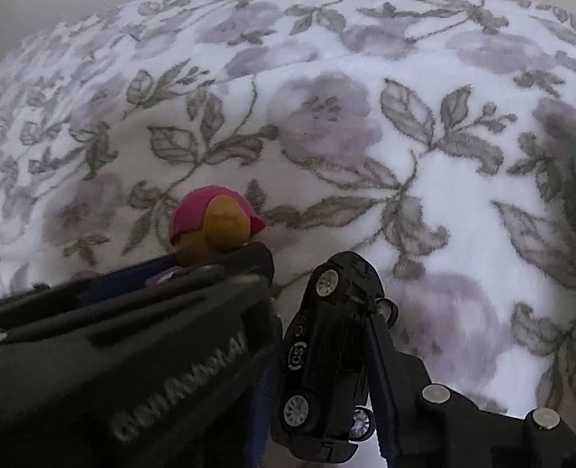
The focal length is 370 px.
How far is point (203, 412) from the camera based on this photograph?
53 mm

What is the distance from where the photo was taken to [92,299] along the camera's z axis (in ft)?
0.405

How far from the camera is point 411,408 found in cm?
7.4

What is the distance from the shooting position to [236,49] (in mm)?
256

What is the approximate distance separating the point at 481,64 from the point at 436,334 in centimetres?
17.0

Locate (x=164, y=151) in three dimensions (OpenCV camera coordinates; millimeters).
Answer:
(-78, -51, 218)

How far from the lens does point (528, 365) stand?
11.6 cm

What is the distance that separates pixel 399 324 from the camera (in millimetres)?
139

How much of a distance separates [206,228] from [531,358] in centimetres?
13.8

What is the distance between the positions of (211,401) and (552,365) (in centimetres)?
13.4

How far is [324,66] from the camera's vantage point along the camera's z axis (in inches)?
8.49

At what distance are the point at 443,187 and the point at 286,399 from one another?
0.385 ft

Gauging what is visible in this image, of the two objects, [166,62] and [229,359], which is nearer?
[229,359]

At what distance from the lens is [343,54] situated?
0.731 ft

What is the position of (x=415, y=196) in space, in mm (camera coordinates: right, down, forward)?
(59, -17, 163)

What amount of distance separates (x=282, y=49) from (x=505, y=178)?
0.175 metres

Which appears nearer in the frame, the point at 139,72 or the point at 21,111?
the point at 139,72

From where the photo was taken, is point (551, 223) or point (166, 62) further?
point (166, 62)

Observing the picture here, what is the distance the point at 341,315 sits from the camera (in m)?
0.117

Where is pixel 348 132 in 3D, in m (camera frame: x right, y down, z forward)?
(0.032, -0.054, 0.189)

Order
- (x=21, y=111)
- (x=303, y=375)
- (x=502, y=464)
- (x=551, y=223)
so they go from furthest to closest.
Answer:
1. (x=21, y=111)
2. (x=551, y=223)
3. (x=303, y=375)
4. (x=502, y=464)

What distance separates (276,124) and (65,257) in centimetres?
15.4

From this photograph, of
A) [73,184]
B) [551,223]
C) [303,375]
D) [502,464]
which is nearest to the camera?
[502,464]
